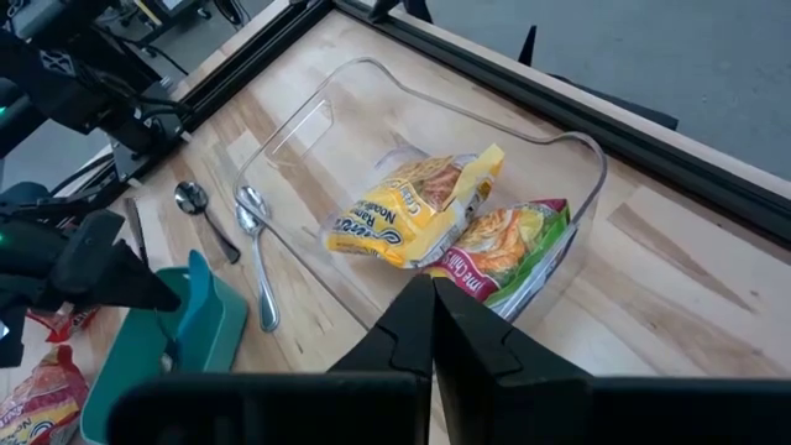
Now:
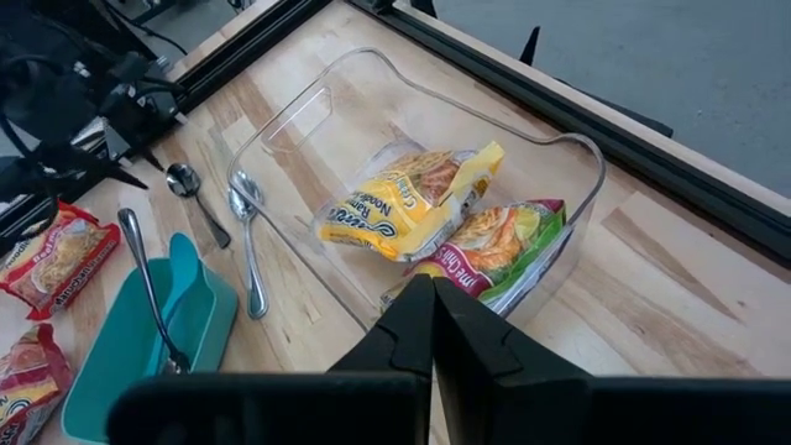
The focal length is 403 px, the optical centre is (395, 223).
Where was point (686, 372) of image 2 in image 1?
[699, 365]
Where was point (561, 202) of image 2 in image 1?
[564, 201]
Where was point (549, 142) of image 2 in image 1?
[548, 142]
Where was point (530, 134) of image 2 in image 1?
[530, 134]
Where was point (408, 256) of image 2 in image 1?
[415, 262]
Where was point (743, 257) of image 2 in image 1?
[753, 246]
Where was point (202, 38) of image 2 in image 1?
[203, 57]
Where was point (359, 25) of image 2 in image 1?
[355, 35]
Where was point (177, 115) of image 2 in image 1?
[182, 134]
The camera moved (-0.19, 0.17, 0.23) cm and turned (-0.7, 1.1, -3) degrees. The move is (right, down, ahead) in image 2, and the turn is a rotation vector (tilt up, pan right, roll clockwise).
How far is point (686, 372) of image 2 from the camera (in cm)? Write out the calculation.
In image 1: (699, 365)
Lens distortion: small
Without the rotation = (699, 365) rotated by (0.7, -1.1, 3) degrees = (678, 373)
Parallax in x = 678 - 686 = -8 px, too small to triangulate
Depth by eye ≈ 24.3 cm
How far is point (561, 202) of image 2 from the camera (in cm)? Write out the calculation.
In image 1: (564, 201)
Lens distortion: small
Without the rotation = (564, 201) rotated by (0.7, -1.1, 3) degrees = (556, 205)
Parallax in x = 556 - 561 = -5 px, too small to triangulate
Depth by eye ≈ 21.9 cm
